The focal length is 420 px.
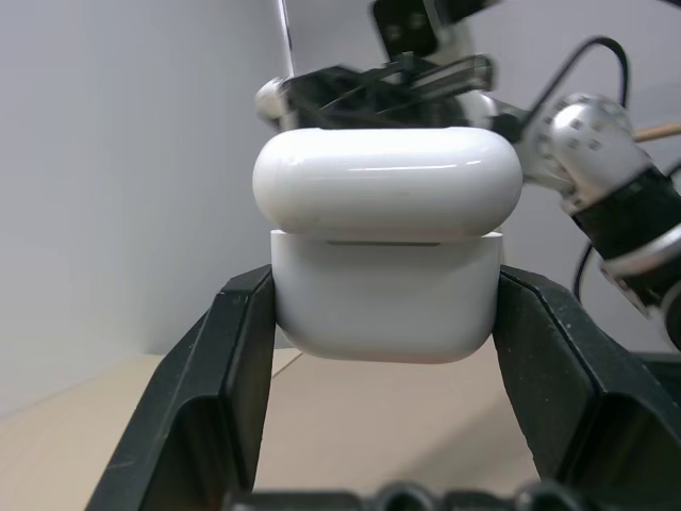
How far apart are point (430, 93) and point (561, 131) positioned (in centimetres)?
11.5

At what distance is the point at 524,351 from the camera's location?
0.256 feet

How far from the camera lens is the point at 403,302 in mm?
86

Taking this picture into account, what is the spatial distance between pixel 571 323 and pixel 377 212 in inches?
1.46

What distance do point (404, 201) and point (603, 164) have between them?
24.5 centimetres

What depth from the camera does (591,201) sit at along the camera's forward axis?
0.906 ft

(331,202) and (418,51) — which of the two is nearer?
(331,202)

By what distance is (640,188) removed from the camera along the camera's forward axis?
26.1cm

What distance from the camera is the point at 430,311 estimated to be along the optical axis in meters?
0.086

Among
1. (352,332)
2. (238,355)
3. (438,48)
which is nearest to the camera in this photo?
(238,355)

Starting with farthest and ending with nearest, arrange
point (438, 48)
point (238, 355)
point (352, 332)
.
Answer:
1. point (438, 48)
2. point (352, 332)
3. point (238, 355)

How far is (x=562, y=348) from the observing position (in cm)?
6.5

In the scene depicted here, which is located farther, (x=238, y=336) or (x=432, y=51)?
(x=432, y=51)

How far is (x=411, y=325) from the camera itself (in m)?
0.087

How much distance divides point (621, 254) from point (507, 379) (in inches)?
9.80

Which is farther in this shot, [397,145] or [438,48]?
[438,48]

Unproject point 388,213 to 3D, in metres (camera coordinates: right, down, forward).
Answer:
(0.008, -0.008, 0.074)

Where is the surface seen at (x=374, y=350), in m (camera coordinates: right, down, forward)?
(0.007, 0.020, 0.090)

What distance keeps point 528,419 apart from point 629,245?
0.256m

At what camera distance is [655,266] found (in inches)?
10.54

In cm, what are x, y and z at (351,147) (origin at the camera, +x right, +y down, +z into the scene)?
(0.2, -2.0, 7.5)

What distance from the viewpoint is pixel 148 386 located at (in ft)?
0.205

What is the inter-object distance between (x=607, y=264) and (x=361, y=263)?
27.4cm
